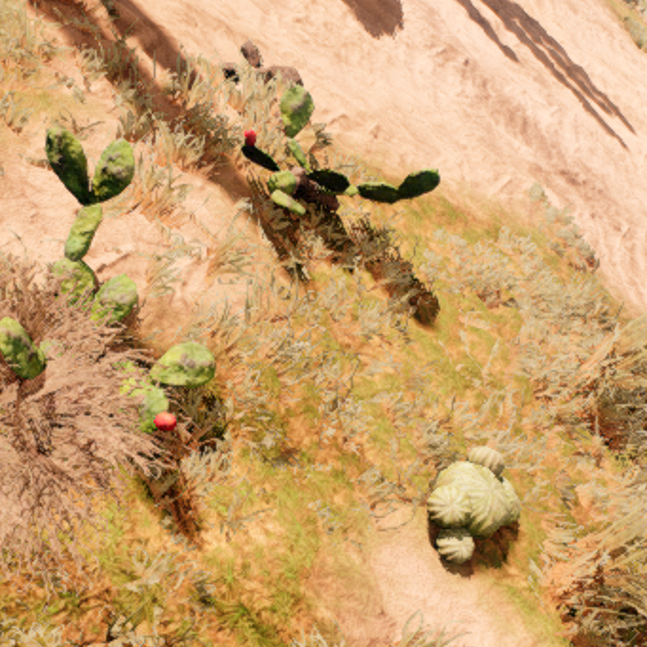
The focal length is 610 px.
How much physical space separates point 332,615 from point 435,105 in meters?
3.74

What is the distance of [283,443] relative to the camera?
2.00m

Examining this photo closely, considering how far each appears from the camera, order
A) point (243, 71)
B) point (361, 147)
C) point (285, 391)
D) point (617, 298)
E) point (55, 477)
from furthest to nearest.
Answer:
1. point (617, 298)
2. point (361, 147)
3. point (243, 71)
4. point (285, 391)
5. point (55, 477)

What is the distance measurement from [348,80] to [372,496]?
9.26 feet

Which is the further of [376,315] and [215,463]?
[376,315]

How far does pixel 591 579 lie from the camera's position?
2328 mm

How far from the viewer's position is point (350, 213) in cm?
309

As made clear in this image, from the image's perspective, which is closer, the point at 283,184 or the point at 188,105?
the point at 283,184

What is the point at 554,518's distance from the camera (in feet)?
8.60

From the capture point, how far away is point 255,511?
1.85 meters

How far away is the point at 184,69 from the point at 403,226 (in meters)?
1.34

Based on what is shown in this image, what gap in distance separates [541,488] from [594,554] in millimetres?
346

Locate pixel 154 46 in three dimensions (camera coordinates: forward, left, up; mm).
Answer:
(3081, 829, 1287)

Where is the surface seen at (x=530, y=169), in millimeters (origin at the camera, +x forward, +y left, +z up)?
(4939, -1424, 1035)

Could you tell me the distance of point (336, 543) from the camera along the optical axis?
6.38 feet

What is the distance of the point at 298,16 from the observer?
4.18 meters

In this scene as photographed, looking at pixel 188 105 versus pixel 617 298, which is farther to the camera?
pixel 617 298

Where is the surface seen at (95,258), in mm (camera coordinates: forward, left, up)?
(2082, 796, 218)

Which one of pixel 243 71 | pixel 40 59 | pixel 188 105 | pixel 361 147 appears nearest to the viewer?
pixel 40 59

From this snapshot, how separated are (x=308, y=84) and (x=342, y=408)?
7.01ft

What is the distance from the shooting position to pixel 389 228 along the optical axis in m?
3.32

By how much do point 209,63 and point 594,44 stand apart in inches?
265

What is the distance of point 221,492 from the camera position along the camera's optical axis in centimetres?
180
